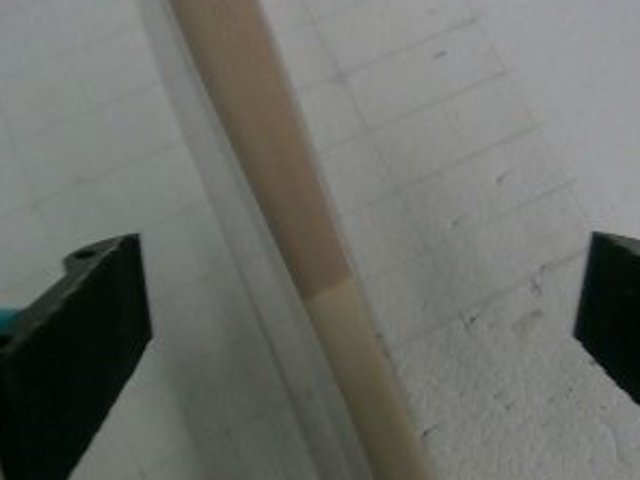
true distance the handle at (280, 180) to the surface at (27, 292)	7.3 cm
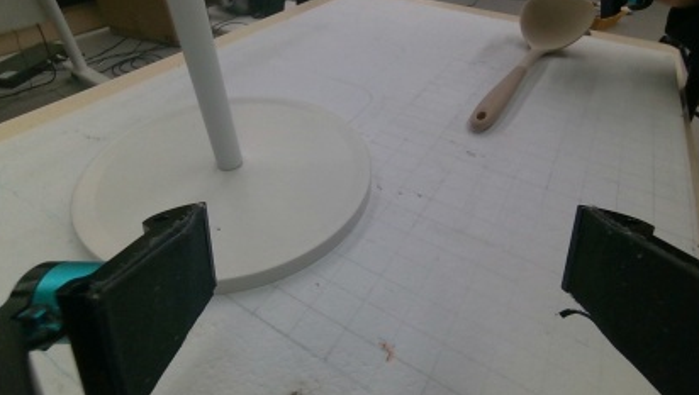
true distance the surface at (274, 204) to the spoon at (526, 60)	38.7 cm
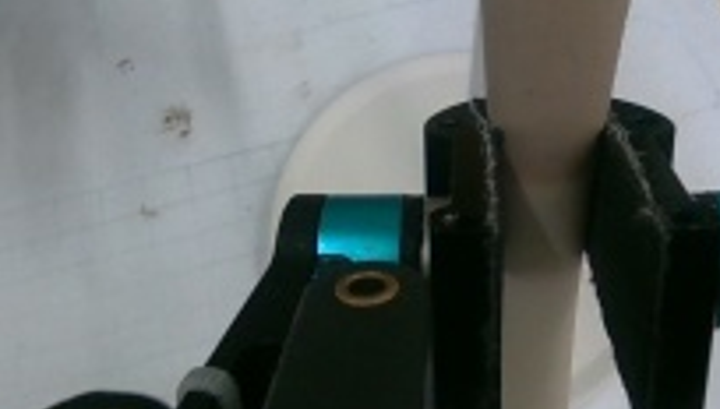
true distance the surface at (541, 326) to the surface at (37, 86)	40.7 cm
